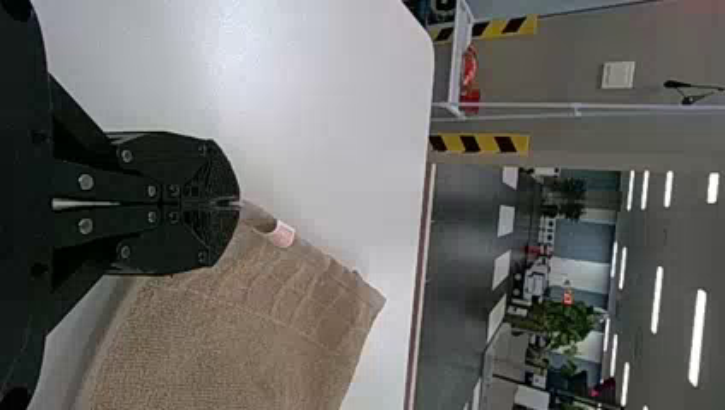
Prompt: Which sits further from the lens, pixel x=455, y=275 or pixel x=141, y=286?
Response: pixel x=455, y=275

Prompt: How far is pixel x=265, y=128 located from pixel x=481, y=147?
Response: 1.89 metres

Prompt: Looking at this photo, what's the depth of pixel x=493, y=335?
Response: 6.68 metres

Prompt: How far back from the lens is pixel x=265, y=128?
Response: 0.30 metres

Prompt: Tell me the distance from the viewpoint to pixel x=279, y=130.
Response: 0.31 metres

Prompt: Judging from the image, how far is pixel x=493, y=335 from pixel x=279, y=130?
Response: 7.25 metres

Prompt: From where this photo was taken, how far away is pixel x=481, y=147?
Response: 2.03 metres

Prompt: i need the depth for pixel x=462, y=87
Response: 1.84 metres

